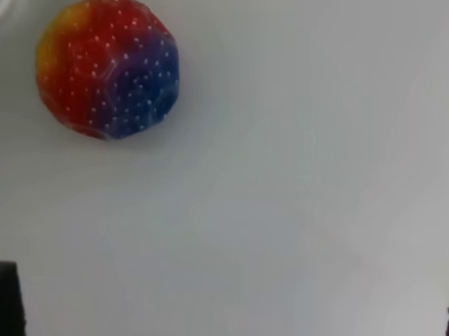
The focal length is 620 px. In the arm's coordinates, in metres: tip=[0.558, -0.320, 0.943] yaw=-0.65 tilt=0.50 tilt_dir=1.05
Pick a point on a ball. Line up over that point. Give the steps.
Ball: pixel (107, 58)
Spot straight below the gripper: (262, 246)
Error right in the picture: about -0.066 m
Error up in the picture: about 0.085 m
Picture right, in the arm's axes = (cos(yaw), sin(yaw)) = (cos(-0.65), sin(-0.65)) = (0.796, -0.605)
Picture up, in the arm's axes = (-sin(yaw), cos(yaw)) = (0.605, 0.796)
Move = error right * picture right + error up * picture up = -0.066 * (0.796, -0.605) + 0.085 * (0.605, 0.796) = (-0.001, 0.108) m
Goal = tip + move = (0.558, -0.320) + (-0.001, 0.108) = (0.557, -0.212) m
Distance to move = sqrt((-0.001)^2 + 0.108^2) = 0.108 m
Lined up before the move (within 0.02 m)? 0.108 >= 0.02, so no
